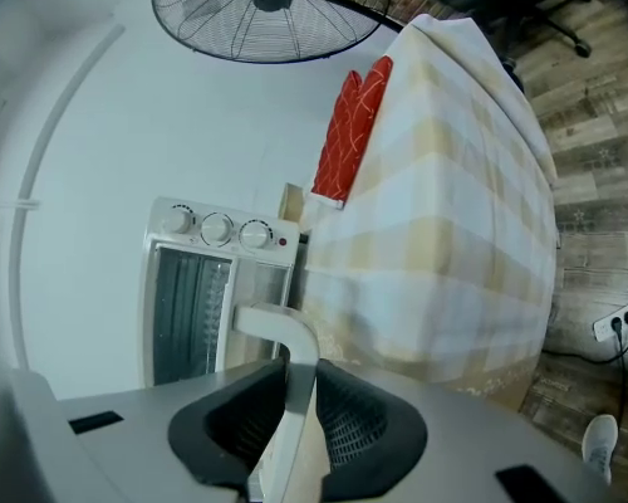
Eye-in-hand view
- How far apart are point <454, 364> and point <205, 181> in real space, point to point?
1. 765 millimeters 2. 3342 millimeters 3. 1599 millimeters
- 1
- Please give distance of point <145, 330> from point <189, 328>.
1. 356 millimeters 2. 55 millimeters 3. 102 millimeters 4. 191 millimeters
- 4
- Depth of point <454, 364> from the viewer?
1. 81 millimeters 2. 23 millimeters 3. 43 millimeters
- 1
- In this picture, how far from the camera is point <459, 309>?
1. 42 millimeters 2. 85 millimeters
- 2
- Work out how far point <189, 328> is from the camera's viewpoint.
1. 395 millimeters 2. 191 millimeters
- 1
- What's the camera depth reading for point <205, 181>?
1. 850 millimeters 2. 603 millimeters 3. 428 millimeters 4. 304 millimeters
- 2
